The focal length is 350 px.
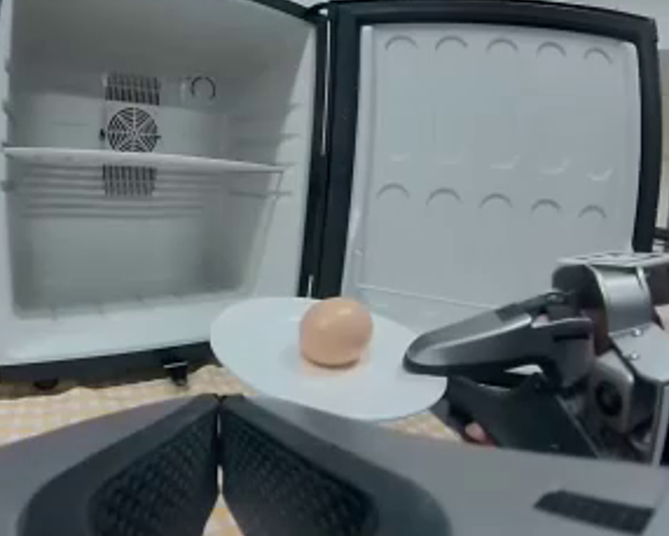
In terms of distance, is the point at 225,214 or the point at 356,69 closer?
the point at 356,69

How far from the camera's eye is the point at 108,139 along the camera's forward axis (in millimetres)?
428

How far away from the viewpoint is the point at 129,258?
50.5 centimetres

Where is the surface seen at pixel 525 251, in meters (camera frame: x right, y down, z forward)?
(0.221, -0.015, 0.420)

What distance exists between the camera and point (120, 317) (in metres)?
0.387

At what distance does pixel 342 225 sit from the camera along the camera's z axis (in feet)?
1.466

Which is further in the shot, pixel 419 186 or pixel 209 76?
pixel 209 76

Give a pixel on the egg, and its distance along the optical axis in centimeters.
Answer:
[333, 328], 23.1 centimeters

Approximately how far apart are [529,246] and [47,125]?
65.1 centimetres

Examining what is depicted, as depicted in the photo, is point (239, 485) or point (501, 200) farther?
point (501, 200)

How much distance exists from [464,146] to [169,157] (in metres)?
0.344

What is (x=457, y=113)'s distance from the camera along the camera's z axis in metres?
0.407

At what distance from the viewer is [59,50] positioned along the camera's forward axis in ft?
1.097

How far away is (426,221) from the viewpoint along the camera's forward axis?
43.7 centimetres

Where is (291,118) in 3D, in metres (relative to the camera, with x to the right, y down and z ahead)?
(-0.051, -0.205, 0.462)

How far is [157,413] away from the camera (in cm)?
9.0

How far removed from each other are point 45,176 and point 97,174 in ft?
0.263

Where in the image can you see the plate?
[279,340]

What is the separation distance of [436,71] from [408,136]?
86 millimetres
